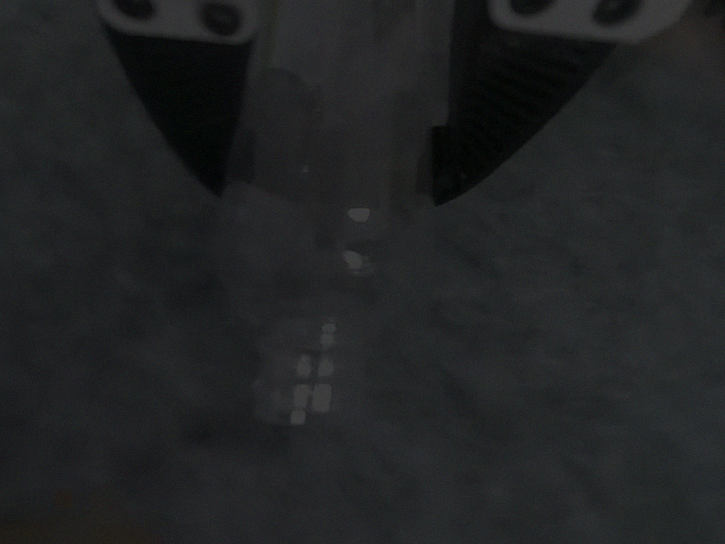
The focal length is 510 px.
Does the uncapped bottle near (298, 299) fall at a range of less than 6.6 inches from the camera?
yep

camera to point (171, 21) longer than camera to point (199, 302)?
nope

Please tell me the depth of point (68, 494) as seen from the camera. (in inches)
roughly 3.9 inches

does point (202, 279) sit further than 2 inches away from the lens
yep

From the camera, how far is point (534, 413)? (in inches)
roughly 4.3 inches

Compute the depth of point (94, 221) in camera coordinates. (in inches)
roughly 5.0 inches

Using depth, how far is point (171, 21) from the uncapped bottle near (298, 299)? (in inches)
roughly 2.3 inches

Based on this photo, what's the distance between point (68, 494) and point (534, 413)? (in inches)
roughly 3.8 inches

